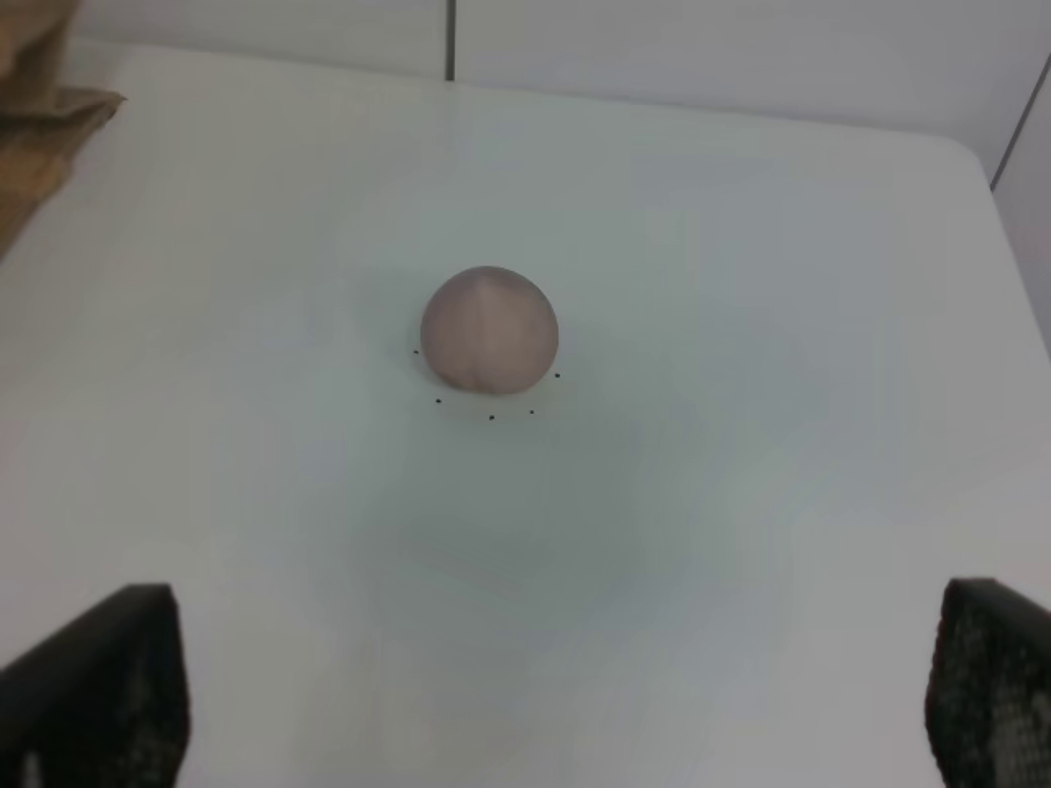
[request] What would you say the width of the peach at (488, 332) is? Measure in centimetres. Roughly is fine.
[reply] Approximately 7 cm.
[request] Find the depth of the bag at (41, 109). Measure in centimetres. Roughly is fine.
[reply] Approximately 59 cm.
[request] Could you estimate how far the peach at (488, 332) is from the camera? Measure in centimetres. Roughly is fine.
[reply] Approximately 46 cm.
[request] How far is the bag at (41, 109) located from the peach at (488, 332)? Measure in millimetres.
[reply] Approximately 324 mm.
